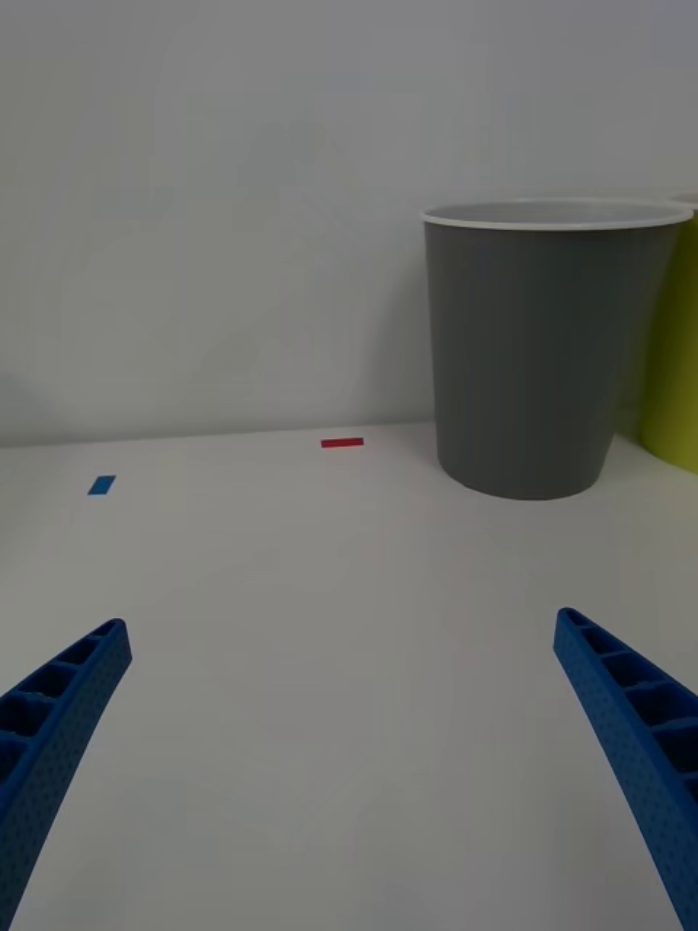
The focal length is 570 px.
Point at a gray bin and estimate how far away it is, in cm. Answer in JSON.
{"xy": [544, 358], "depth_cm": 43.5}
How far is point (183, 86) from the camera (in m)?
0.504
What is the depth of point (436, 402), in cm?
53.6
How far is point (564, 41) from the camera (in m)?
0.501
